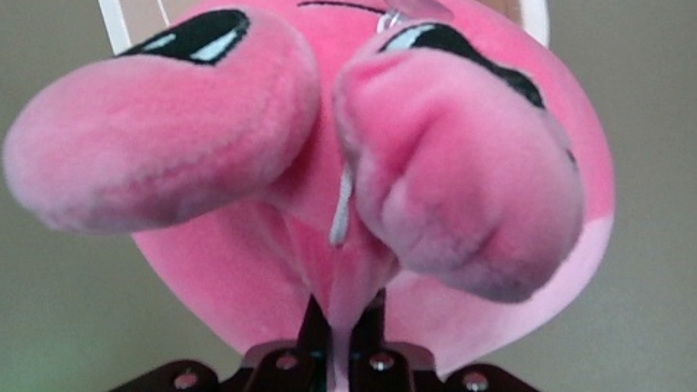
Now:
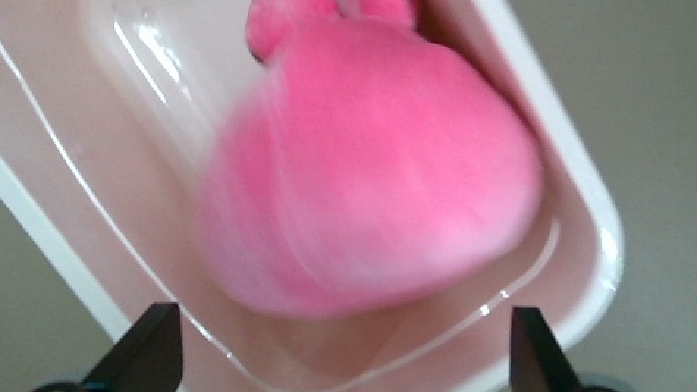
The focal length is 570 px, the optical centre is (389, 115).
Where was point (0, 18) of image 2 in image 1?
out of view
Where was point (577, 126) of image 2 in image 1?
[562, 13]
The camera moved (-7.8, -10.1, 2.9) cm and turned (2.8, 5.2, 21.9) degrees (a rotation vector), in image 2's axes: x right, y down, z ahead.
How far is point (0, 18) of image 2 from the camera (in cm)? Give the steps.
Match in image 1: out of view, so can't triangulate
Estimated depth ≈ 31.0 cm
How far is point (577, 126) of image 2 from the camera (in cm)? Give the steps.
Match in image 1: (562, 13)
Lens distortion: small
Corrected for the turn = (562, 13) rotated by (-2.8, -5.2, -21.9) degrees = (463, -3)
Shift in y = -3 - 126 = -129 px
Pixels from centre = -3 - 115 = -118 px
Depth = (focal length * move down - pixels from centre * move ahead) / shift = (570 * (-10.1) - (-118) * 2.9) / (-129) = (-5757 - (-342.2)) / (-129) = -5414.8 / (-129) = 42.0 cm
